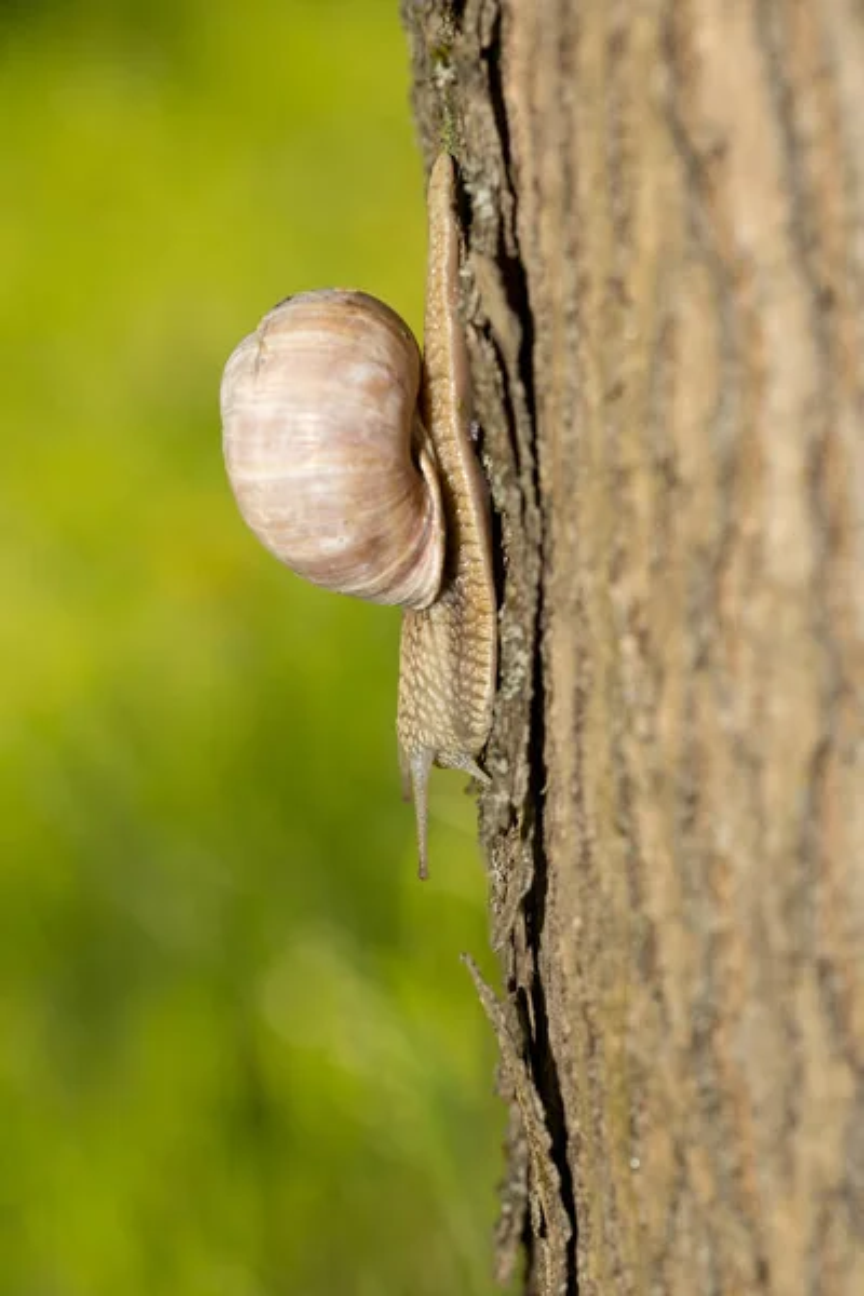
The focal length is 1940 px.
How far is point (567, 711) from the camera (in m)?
0.208
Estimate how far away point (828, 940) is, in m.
0.186
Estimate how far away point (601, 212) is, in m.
0.187
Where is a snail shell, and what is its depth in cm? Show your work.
Position in the image: (335, 448)
Opposite edges: (292, 297), (381, 601)
Span in pixels = sqrt((381 - 292)**2 + (601 - 297)**2) = 317 px
True span ~ 3.9 cm
Depth = focal length * true span / span in pixels = 1940 * 3.9 / 317 = 23.9 cm
